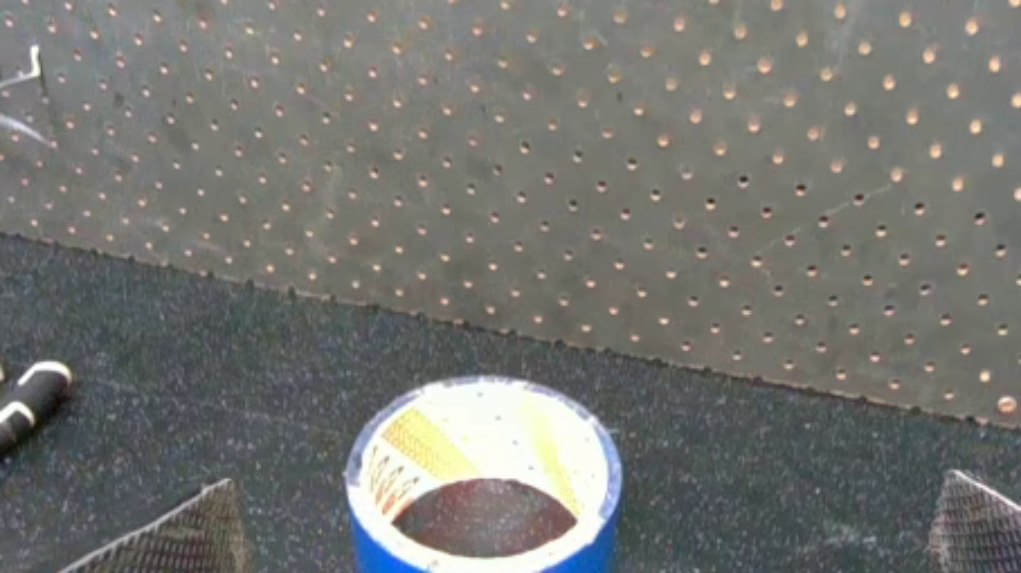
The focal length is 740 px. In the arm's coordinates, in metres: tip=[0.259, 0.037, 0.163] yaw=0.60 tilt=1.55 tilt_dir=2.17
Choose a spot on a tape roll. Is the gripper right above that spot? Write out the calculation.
Tape roll: pixel (484, 511)
Going straight down, the gripper lands: below the image
Offset right in the image ~ -0.030 m
Offset up in the image ~ 0.131 m
Image right, in the arm's axes = (cos(yaw), sin(yaw)) = (cos(0.60), sin(0.60)) = (0.825, 0.565)
Image up, in the arm's axes = (-sin(yaw), cos(yaw)) = (-0.565, 0.825)
Move = offset right * image right + offset up * image up = -0.030 * (0.825, 0.565) + 0.131 * (-0.565, 0.825) = (-0.099, 0.091) m
New position = tip + move = (0.259, 0.037) + (-0.099, 0.091) = (0.160, 0.128) m
Length of the move = sqrt((-0.099)**2 + 0.091**2) = 0.134 m
Lined up (within 0.02 m)? 0.134 >= 0.02, so no
